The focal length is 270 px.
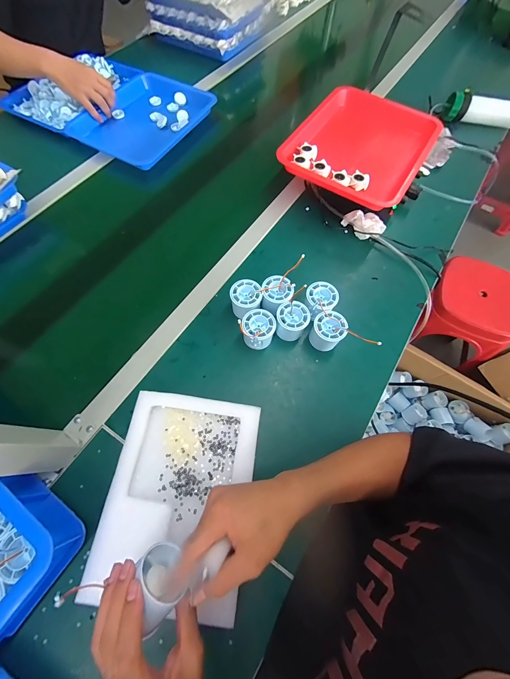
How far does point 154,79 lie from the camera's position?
2.459 feet

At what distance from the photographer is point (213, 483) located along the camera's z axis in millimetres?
377

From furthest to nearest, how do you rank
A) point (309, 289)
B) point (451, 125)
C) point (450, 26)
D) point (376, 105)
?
1. point (450, 26)
2. point (451, 125)
3. point (376, 105)
4. point (309, 289)

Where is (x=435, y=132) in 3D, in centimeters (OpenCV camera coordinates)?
(39.8, -45.5, 59.1)

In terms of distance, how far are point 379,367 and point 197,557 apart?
1.245 feet

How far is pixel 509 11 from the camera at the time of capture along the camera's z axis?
2.986ft

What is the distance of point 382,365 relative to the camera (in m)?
0.465

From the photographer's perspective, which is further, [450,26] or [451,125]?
[450,26]

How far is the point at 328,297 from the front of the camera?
0.470 metres

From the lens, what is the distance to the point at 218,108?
917 millimetres

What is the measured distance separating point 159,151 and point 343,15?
1.372m

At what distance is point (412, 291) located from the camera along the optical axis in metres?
0.529

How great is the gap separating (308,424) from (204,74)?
1.079 m

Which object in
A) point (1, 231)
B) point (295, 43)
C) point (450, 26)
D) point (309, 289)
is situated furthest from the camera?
point (295, 43)

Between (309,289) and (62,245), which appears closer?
(309,289)

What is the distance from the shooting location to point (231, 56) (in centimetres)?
81.5

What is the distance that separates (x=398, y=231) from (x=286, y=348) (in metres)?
0.413

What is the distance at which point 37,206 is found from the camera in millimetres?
573

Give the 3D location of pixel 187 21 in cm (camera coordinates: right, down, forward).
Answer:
(-20.1, -95.3, 80.3)

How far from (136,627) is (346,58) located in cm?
211.9

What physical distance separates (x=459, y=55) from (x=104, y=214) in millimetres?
1395

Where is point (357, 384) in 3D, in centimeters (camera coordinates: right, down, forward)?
(17.4, 7.7, 45.4)

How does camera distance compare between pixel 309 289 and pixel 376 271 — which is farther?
pixel 376 271
